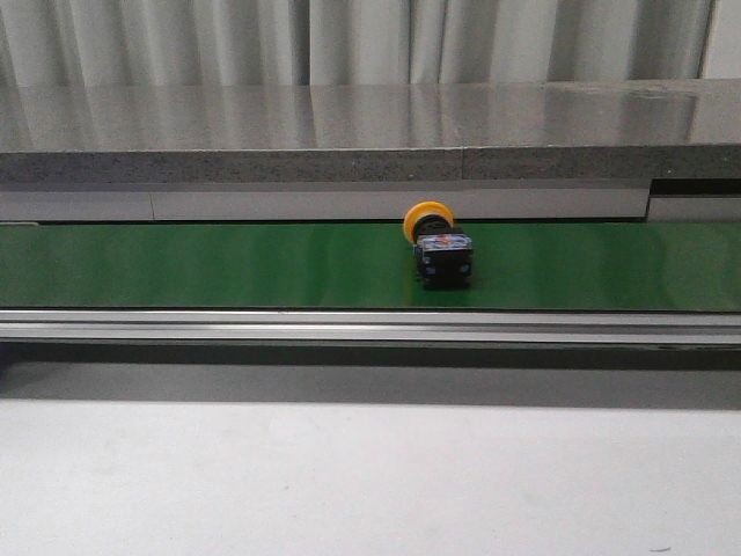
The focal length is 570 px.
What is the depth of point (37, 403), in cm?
38.4
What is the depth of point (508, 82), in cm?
123.2
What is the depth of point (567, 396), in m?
0.381
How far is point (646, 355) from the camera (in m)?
0.422
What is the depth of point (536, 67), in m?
1.208
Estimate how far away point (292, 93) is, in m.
1.245
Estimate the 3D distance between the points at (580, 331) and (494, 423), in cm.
7.9
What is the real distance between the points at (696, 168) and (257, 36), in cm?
98.7
